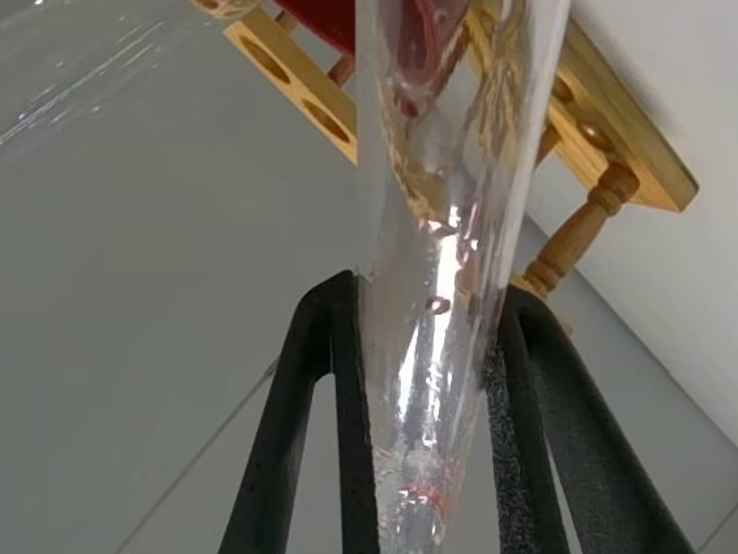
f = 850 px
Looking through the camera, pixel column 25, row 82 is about 18.8 in away.
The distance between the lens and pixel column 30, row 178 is 19.5 in.
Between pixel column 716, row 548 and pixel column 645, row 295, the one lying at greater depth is pixel column 716, row 548.
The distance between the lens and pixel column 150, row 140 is 20.2 in.
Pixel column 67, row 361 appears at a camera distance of 20.6 in.
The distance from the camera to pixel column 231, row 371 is 22.0 in.
